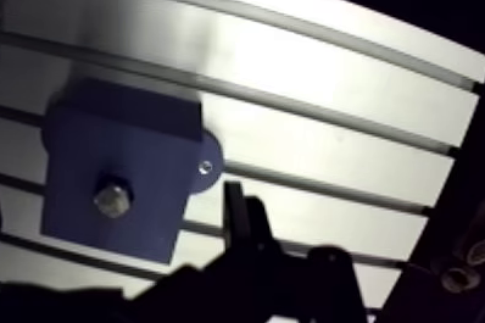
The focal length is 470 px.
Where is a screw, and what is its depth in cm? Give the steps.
Location: (112, 199)
Edges: (103, 187), (124, 213)
Span in pixels = √((124 - 103)² + (213 - 187)²) = 33 px
Physical span ≈ 1.7 cm
Depth = focal length × physical span / span in pixels = 470 × 1.7 / 33 = 24.2 cm
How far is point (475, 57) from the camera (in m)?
0.276
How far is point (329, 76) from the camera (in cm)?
28.3
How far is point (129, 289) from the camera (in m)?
0.343
